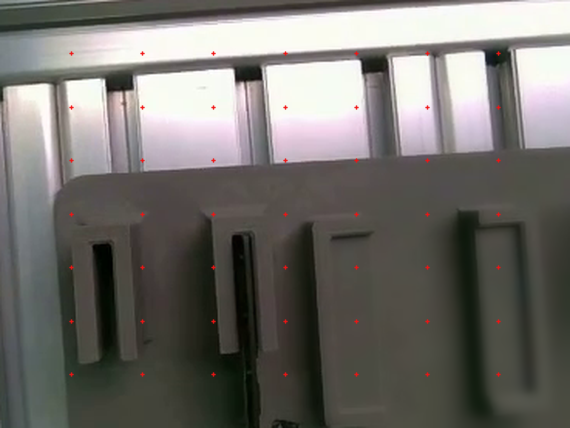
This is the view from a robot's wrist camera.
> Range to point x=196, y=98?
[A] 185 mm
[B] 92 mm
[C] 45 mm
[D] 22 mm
A
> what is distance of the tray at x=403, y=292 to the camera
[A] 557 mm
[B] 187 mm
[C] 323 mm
B
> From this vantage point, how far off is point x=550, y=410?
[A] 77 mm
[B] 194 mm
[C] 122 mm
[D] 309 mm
B
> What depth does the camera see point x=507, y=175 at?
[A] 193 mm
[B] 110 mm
A
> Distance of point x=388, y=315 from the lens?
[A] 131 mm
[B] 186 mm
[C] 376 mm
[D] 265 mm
B
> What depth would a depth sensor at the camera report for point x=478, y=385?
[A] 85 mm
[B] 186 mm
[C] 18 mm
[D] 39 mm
B
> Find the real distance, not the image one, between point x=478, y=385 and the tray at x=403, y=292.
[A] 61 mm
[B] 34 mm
B
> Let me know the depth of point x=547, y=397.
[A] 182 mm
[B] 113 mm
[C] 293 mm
A
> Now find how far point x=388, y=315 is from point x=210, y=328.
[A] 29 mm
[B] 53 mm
B
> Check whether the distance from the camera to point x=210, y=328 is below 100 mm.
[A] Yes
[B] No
B
